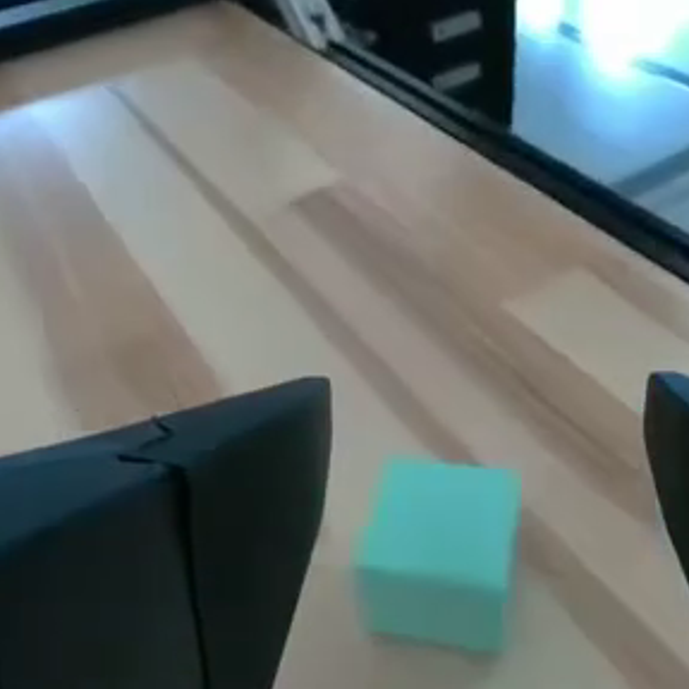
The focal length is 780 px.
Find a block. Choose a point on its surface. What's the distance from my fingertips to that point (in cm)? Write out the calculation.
Where the fingertips would meet: at (486, 412), depth: about 11.0 cm
Block: at (436, 541), depth: about 14.8 cm
Ahead = object depth - fingertip depth = 14.8 - 11.0 = 3.8 cm
Right of the fingertips: about -0.6 cm
Down from the fingertips: about 3.2 cm
Distance = sqrt(ahead^2 + right^2 + down^2) = sqrt(3.8^2 + (-0.6)^2 + 3.2^2) = 5.0 cm
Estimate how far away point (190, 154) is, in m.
0.337
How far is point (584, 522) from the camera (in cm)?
18.5
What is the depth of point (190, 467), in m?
0.064
